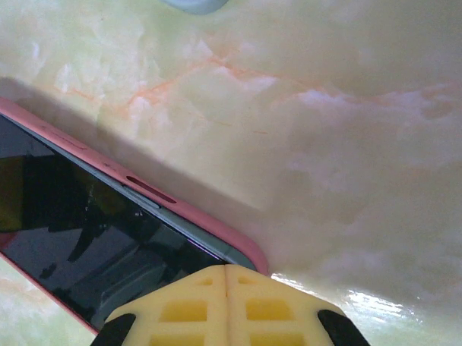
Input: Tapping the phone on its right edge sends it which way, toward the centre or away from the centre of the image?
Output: away from the centre
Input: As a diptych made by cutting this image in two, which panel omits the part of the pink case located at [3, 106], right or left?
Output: right
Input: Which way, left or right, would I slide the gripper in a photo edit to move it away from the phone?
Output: right
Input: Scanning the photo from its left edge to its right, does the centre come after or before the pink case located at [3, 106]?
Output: after
